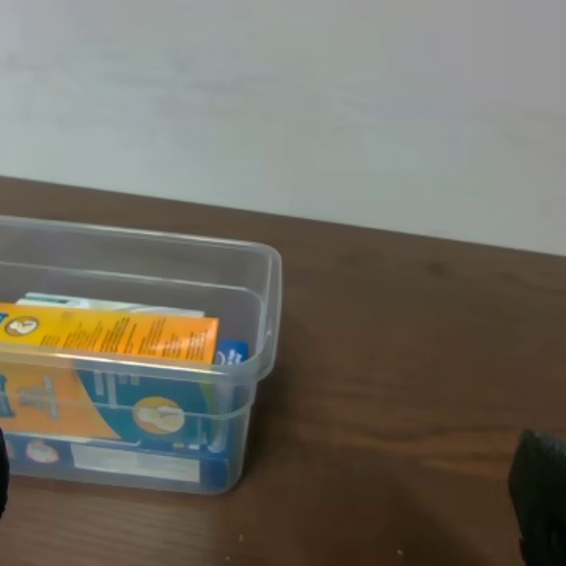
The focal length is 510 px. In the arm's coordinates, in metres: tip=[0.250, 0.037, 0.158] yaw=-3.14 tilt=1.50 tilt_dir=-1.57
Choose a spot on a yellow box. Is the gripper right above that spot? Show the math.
Yellow box: pixel (33, 398)
Where the gripper would land: below the image
Gap right in the image: about -0.107 m
Gap up in the image: about 0.122 m
Image right, in the arm's axes = (cos(yaw), sin(yaw)) = (cos(-3.14), sin(-3.14)) = (-1.000, -0.002)
Image up, in the arm's axes = (-sin(yaw), cos(yaw)) = (0.002, -1.000)
Move = gap right * image right + gap up * image up = -0.107 * (-1.000, -0.002) + 0.122 * (0.002, -1.000) = (0.107, -0.122) m
New position = tip + move = (0.250, 0.037) + (0.107, -0.122) = (0.357, -0.085) m
Length of the move = sqrt(0.107^2 + (-0.122)^2) = 0.162 m
Lined up (within 0.02 m)? 0.162 >= 0.02, so no
